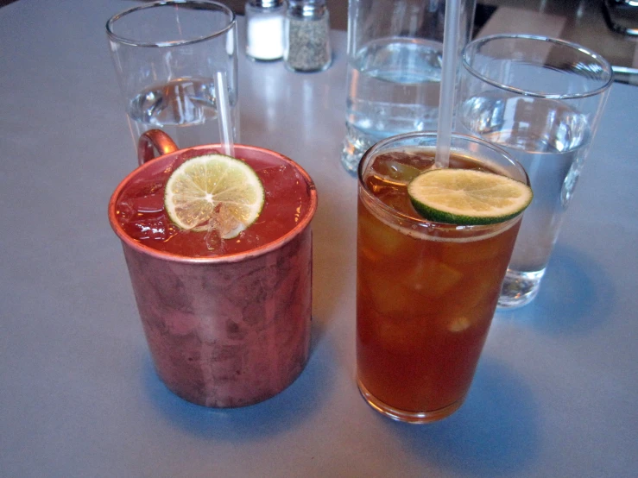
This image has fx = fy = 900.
Quick one: depth of the red drink in copper mug? Roughly is fine. Reply in plain English.
The distance from the camera to the red drink in copper mug is 40cm.
Tell me the distance from the viewpoint to the lime slice garnish at <468, 196>. Roughly is fine. Reply in plain English.
The image puts the lime slice garnish at <468, 196> at a depth of 39cm.
Check whether the distance from the camera to the tall drinking glass at <424, 280> exceeds 20cm. Reply YES or NO.
YES.
Please determine how far apart the glass rim at <427, 221> and point <369, 222> are. Roughly is fine. Reply in plain English.
The vector from the glass rim at <427, 221> to point <369, 222> has a length of 4cm.
Is the distance from the camera to point <369, 222> greater than the distance to the water glass at <533, 130>? Reply YES or NO.
NO.
distance from camera to the white plastic straw at <224, 114>? Roughly is fine. Reply in plain English.
The distance from the camera to the white plastic straw at <224, 114> is 45cm.
